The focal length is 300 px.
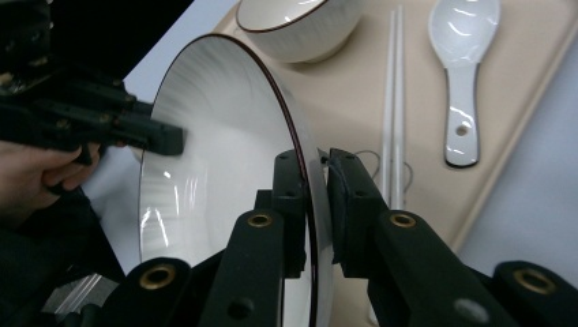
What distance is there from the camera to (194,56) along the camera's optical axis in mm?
175

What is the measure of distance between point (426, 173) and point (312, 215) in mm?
125

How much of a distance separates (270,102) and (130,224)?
225 millimetres

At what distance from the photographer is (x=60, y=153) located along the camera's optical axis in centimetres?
19.6

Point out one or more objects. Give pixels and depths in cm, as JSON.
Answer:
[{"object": "plate", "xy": [225, 157], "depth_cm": 19.2}]

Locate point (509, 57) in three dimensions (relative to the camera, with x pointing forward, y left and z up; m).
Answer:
(0.189, -0.142, 0.068)

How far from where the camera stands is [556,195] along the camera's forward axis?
144 mm

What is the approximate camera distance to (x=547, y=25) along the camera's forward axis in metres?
0.19

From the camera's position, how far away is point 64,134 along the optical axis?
17.8 cm

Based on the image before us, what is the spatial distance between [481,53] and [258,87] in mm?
146

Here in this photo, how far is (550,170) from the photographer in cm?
15.0

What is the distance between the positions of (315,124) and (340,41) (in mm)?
74

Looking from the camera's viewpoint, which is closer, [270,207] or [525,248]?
[270,207]

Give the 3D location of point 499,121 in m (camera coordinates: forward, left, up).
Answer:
(0.172, -0.123, 0.024)

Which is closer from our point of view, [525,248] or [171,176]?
[525,248]

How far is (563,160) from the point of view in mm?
150

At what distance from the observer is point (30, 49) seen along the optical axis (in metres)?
0.19

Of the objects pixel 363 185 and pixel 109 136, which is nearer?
pixel 363 185
